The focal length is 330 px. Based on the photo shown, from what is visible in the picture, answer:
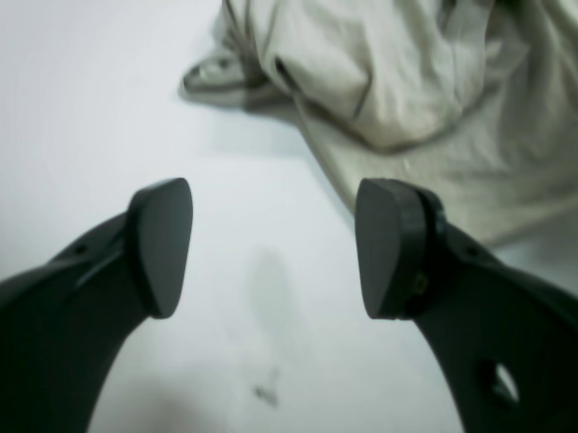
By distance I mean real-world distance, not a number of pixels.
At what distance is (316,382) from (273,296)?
2.00 inches

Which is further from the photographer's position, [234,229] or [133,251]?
[234,229]

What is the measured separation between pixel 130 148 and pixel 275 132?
0.116m

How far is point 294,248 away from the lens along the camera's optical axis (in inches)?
7.97

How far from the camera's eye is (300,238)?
0.205 metres

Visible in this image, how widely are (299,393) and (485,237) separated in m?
0.139

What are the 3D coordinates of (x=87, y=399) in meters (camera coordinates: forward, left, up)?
(0.070, 0.044, -0.040)

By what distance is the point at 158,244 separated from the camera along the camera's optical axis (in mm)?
87

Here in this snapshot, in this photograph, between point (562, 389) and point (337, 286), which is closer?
point (562, 389)

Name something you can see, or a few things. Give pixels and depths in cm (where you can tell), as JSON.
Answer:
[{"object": "table", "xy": [10, 150], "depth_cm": 26.9}, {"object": "shirt", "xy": [431, 108]}]

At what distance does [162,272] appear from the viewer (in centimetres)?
8.9

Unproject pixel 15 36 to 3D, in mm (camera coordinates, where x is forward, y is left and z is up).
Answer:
(358, 308, 203)

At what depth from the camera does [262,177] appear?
0.230 metres

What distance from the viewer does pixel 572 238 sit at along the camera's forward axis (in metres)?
0.190

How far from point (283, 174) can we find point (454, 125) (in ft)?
0.393

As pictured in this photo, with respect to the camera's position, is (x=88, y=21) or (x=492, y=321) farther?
(x=88, y=21)

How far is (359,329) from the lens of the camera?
17.7cm

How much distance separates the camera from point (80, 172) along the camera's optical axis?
249 millimetres
